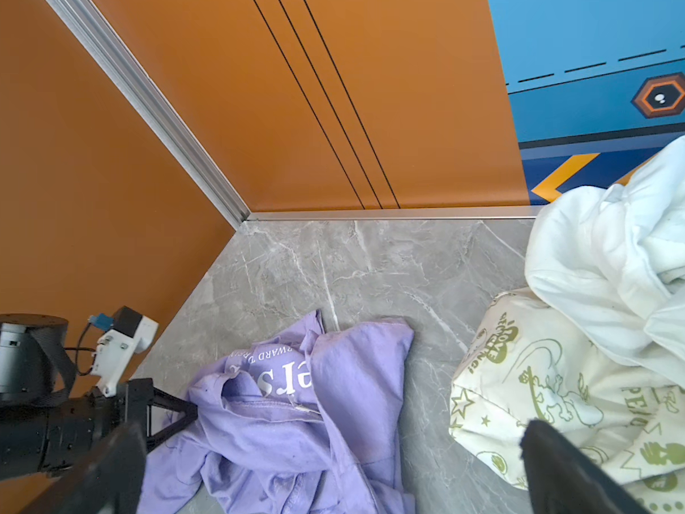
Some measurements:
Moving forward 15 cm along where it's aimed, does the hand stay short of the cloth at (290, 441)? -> Yes
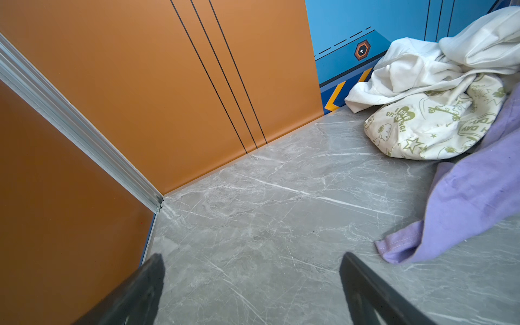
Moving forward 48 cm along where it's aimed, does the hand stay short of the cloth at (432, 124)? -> No
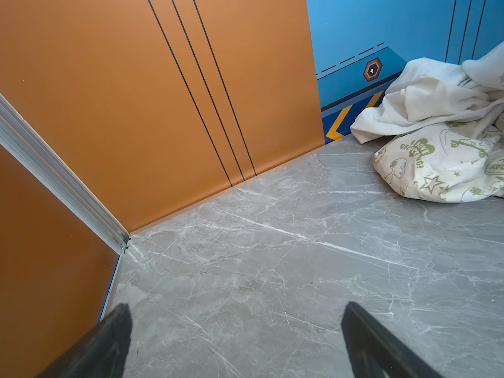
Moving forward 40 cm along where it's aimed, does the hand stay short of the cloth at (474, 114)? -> No
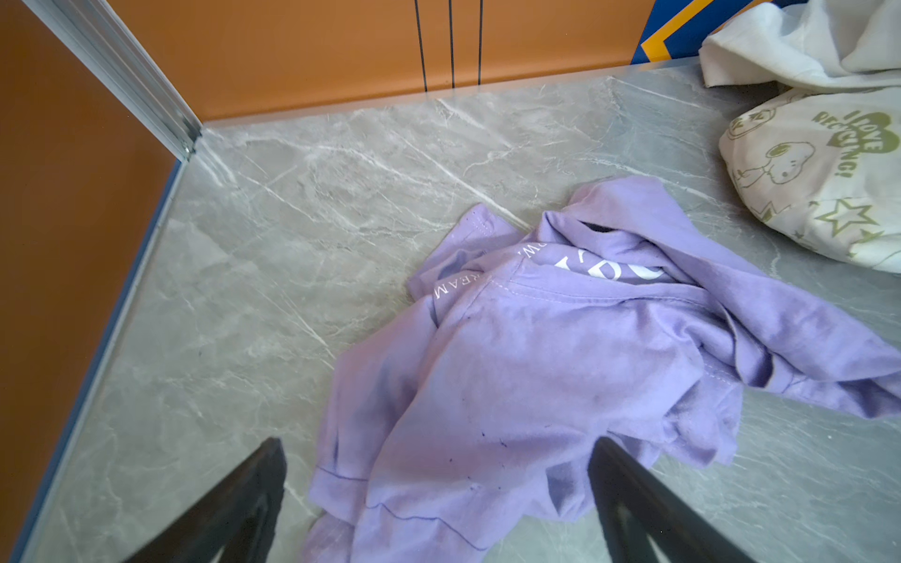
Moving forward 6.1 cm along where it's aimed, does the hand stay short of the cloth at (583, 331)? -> Yes
